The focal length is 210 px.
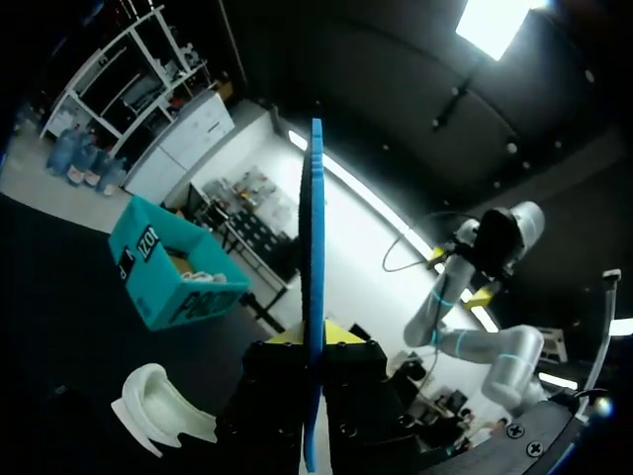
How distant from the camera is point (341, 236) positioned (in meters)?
3.253

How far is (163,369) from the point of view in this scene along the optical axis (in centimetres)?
16.8

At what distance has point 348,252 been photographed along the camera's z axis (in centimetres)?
319.7

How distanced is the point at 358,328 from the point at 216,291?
8.814ft

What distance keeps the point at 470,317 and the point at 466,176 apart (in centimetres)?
258.0

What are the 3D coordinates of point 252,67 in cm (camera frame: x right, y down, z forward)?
(-119.4, -324.5, 272.3)

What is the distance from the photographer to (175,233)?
583mm

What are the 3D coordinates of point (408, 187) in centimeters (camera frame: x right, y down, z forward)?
(145.7, -87.7, 301.4)

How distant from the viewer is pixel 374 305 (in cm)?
303.1

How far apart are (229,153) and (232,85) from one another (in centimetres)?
148.4

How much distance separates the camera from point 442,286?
47.6 cm

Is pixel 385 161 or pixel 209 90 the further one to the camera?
pixel 385 161

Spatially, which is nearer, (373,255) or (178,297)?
(178,297)

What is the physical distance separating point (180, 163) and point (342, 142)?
105.26 inches

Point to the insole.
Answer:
[315,248]

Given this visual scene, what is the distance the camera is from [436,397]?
8.703ft

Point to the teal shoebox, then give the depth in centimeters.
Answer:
(173,282), 31.4 centimeters

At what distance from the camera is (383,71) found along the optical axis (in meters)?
1.774

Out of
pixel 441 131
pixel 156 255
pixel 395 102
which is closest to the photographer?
pixel 156 255
